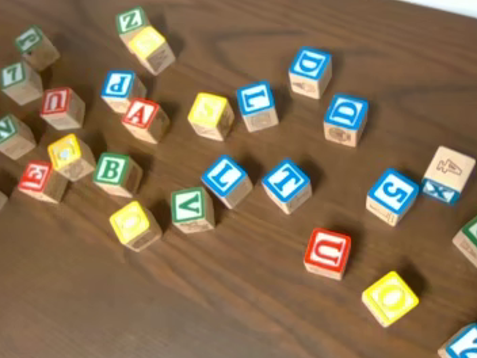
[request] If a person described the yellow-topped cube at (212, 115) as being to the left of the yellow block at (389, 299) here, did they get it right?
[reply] yes
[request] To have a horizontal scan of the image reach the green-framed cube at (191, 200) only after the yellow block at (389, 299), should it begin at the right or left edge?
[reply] right
